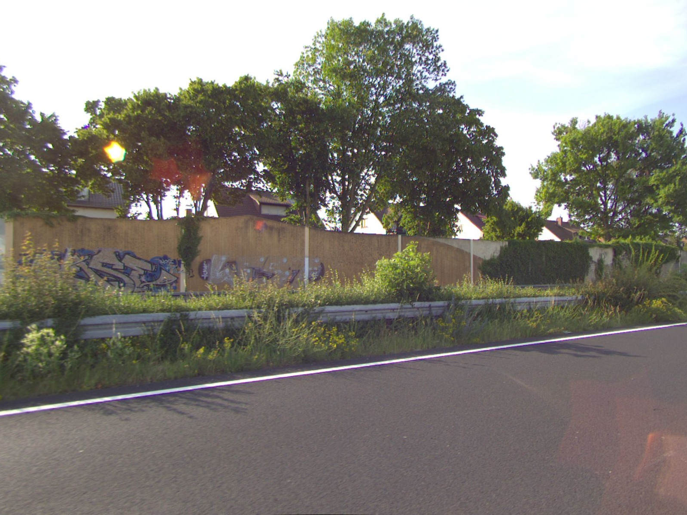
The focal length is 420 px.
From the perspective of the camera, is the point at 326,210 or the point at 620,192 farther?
the point at 620,192

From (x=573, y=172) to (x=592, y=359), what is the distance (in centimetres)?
5266

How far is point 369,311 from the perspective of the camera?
324 inches

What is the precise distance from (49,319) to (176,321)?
159 cm

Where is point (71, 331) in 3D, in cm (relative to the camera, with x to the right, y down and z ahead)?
(-362, 95, 548)

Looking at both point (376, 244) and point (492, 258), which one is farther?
point (492, 258)

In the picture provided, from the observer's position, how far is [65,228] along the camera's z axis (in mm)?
15602

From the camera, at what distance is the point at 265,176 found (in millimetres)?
24583

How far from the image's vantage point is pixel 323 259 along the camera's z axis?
2178cm

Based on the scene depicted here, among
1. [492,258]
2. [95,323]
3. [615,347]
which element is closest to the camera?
[95,323]

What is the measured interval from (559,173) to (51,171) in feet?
171

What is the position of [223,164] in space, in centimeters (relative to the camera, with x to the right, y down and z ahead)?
(-689, -512, 2402)

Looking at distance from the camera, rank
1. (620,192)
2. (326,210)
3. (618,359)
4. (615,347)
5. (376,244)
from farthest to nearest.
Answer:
1. (620,192)
2. (326,210)
3. (376,244)
4. (615,347)
5. (618,359)

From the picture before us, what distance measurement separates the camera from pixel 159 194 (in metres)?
21.1

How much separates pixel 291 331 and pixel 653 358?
5.70 metres

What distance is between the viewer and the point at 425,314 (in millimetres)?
8955

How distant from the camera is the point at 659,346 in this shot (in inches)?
307

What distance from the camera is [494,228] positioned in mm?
36574

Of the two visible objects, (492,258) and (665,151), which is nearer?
(492,258)

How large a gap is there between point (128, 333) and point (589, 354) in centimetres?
721

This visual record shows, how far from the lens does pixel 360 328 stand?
8008mm

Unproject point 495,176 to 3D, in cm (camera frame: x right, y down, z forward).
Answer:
(1088, -559, 3089)

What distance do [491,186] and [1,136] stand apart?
1140 inches
